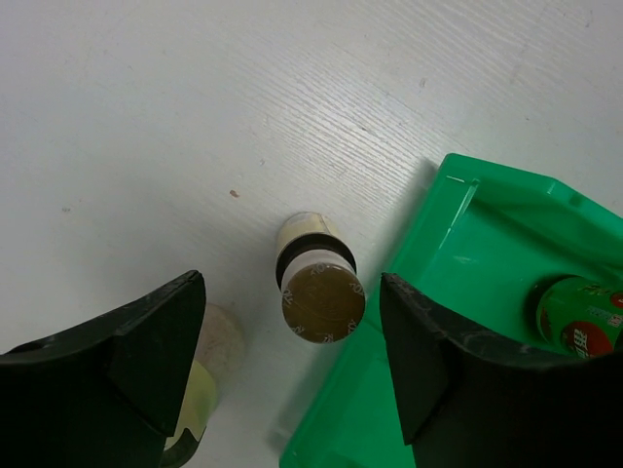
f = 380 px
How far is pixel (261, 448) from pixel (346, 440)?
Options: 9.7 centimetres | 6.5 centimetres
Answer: 6.5 centimetres
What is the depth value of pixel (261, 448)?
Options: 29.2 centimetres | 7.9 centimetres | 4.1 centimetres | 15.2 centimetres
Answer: 29.2 centimetres
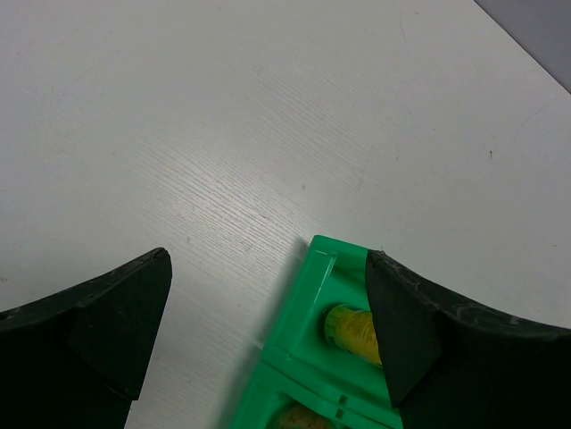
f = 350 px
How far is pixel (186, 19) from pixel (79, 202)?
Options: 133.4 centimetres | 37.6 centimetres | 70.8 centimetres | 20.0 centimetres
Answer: 20.0 centimetres
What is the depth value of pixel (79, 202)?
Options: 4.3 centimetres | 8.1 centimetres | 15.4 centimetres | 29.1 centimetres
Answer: 29.1 centimetres
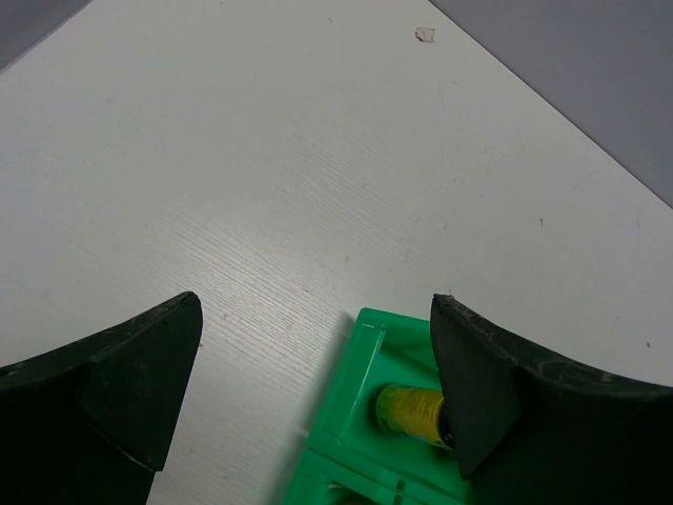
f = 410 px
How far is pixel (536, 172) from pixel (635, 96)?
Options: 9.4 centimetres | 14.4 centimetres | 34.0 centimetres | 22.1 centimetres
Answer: 14.4 centimetres
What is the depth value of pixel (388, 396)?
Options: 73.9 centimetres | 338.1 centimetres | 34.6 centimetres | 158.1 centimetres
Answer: 34.6 centimetres
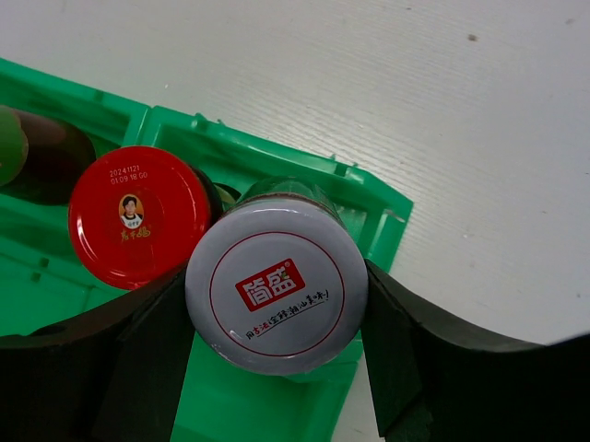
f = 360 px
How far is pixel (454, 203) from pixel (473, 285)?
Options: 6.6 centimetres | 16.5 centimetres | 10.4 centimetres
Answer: 6.6 centimetres
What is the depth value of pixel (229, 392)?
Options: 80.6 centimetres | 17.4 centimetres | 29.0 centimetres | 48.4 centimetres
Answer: 29.0 centimetres
